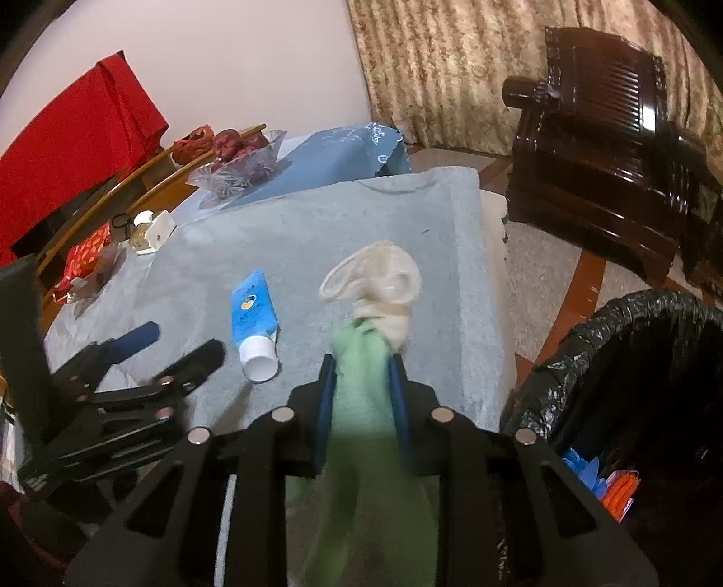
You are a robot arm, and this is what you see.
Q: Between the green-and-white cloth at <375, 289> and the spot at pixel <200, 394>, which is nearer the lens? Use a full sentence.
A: Of the spot at pixel <200, 394> and the green-and-white cloth at <375, 289>, the camera is closer to the green-and-white cloth at <375, 289>.
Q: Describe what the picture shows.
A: A black gripper is over a covered table in a room with a dark wooden chair, a patterned curtain and a bin lined with black plastic.
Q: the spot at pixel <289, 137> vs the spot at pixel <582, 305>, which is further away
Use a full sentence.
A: Between the spot at pixel <289, 137> and the spot at pixel <582, 305>, the object deeper in the scene is the spot at pixel <289, 137>.
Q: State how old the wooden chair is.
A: Can't tell from the photo.
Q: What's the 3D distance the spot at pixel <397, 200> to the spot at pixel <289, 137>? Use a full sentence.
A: Taking depth into account, the spot at pixel <397, 200> and the spot at pixel <289, 137> are 71.4 in apart.
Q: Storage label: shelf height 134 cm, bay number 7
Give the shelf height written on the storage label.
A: 134 cm
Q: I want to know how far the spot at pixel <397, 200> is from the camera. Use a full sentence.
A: The estimated depth of the spot at pixel <397, 200> from the camera is 12.3 in.
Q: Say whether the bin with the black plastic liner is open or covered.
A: Open.
